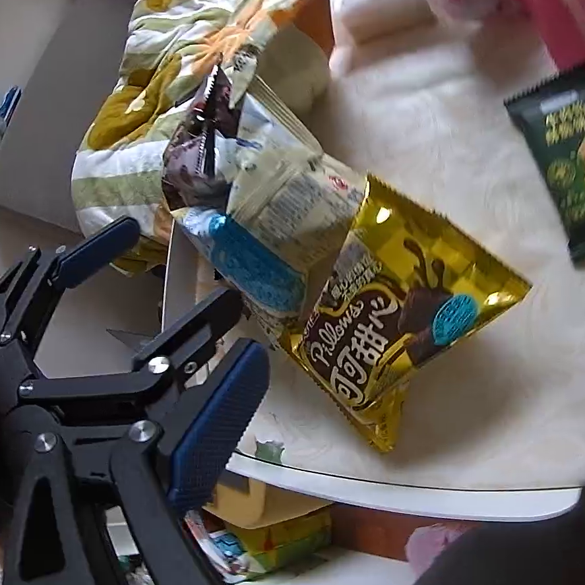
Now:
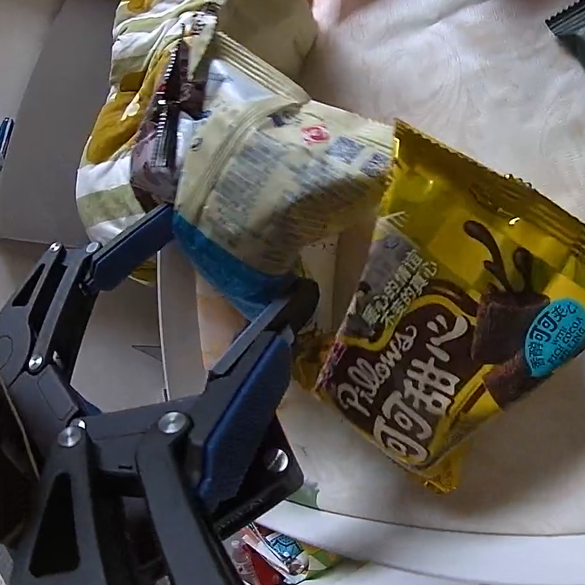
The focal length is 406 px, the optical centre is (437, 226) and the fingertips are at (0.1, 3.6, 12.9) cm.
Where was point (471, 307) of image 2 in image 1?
[401, 294]
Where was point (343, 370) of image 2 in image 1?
[315, 331]
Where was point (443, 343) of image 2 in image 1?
[380, 315]
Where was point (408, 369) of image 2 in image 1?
[355, 330]
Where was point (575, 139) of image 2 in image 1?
[510, 194]
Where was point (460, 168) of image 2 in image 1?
[404, 204]
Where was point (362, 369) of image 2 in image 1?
[327, 330]
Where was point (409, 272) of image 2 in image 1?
[363, 267]
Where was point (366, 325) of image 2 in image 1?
[332, 299]
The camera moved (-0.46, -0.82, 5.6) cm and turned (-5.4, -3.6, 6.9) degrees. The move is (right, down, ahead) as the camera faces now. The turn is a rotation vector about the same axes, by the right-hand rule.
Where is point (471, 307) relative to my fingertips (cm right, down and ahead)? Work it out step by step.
Match in image 1: (401, 294)
Lens distortion: small
Corrected for the turn = (401, 294) rotated by (5.4, 3.6, -6.9) degrees = (433, 257)
Disparity in y = 257 − 307 = -50 px
Pixels from centre = 257 − 226 = 31 px
Depth = (focal length × move down − pixels from centre × move ahead) / disparity = (406 × (-0.82) − 31 × 5.6) / (-50) = (-332.92 − 173.6) / (-50) = -506.52 / (-50) = 10.1 cm
Right of the camera = (x − centre x) × depth / focal length = (471 − 437) × 10.1 / 406 = 0.8 cm
Down from the camera = (y − centre y) × depth / focal length = (307 − 226) × 10.1 / 406 = 2.0 cm
From the fingertips = (right, down, depth) − fingertips = (0.8, 2.0, 10.1) − (0.1, 3.6, 12.9) = (0.7, -1.6, -2.8) cm
Between the fingers? no
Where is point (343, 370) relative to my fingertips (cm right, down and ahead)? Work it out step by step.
Match in image 1: (315, 331)
Lens distortion: small
Corrected for the turn = (315, 331) rotated by (5.4, 3.6, -6.9) degrees = (355, 302)
Disparity in y = 302 − 370 = -68 px
Pixels from centre = 302 − 226 = 76 px
Depth = (focal length × move down − pixels from centre × move ahead) / disparity = (406 × (-0.82) − 76 × 5.6) / (-68) = (-332.92 − 425.6) / (-68) = -758.52 / (-68) = 11.2 cm
Right of the camera ≈ -2.8 cm
Down from the camera ≈ 4.2 cm
From the fingertips = (right, down, depth) − fingertips = (-2.8, 4.2, 11.2) − (0.1, 3.6, 12.9) = (-2.9, 0.6, -1.7) cm
Between the fingers? maybe
